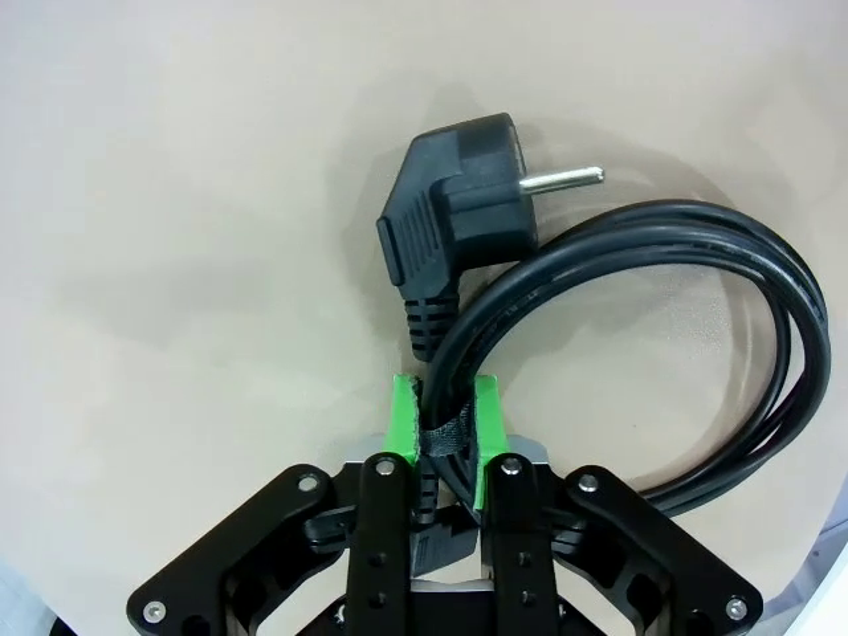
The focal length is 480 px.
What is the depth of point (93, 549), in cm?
21.2
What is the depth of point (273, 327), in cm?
14.8
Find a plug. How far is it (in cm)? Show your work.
Position in the image: (457, 215)
Edges: (402, 160), (507, 262)
Apparent size = √((507 - 402)² + (262 - 160)²) = 146 px
Physical size ≈ 3.7 cm
Distance from the camera = focal length × physical size / apparent size = 480 × 3.7 / 146 = 12.2 cm
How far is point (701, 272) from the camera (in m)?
0.14
